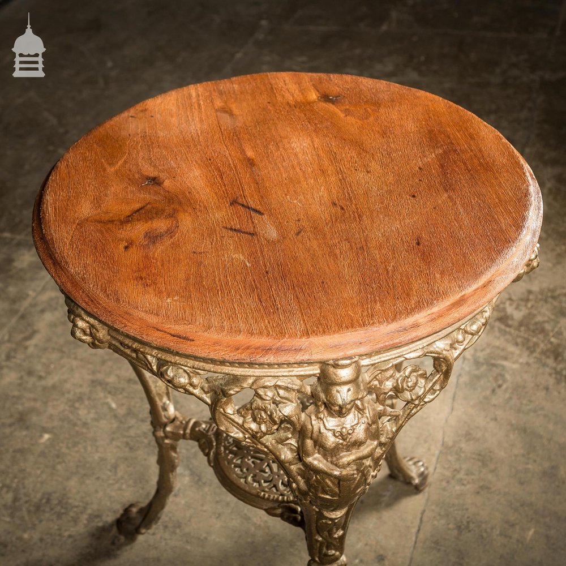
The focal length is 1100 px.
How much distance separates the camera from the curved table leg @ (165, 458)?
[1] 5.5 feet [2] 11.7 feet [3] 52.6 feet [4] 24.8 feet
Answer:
[1] 5.5 feet
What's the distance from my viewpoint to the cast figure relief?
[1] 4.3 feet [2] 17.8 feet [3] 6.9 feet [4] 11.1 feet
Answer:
[1] 4.3 feet
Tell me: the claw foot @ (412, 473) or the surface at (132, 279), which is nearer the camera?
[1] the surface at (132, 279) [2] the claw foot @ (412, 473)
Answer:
[1] the surface at (132, 279)
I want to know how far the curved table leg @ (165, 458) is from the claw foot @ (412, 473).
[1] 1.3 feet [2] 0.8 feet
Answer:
[1] 1.3 feet
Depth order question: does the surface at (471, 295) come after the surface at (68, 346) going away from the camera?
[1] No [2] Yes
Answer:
[1] No
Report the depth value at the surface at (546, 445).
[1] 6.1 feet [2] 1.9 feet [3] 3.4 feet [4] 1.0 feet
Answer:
[1] 6.1 feet
